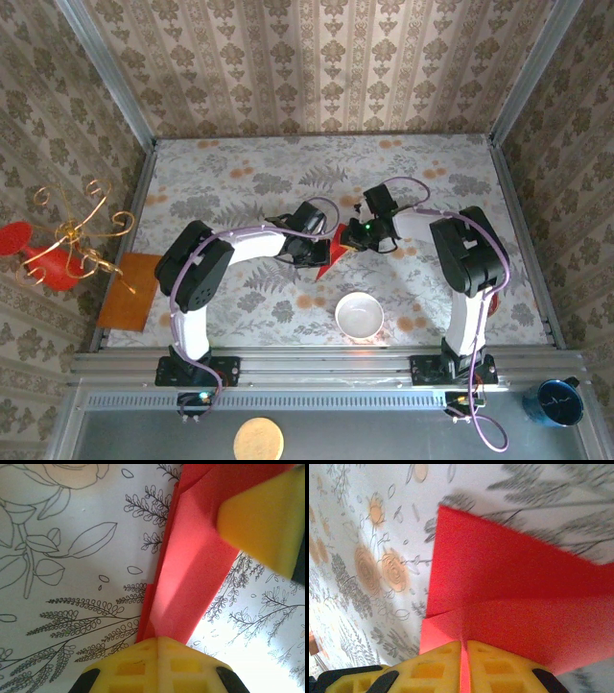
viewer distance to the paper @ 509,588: 0.071 meters
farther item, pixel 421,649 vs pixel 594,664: pixel 421,649
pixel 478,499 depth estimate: 0.068 meters
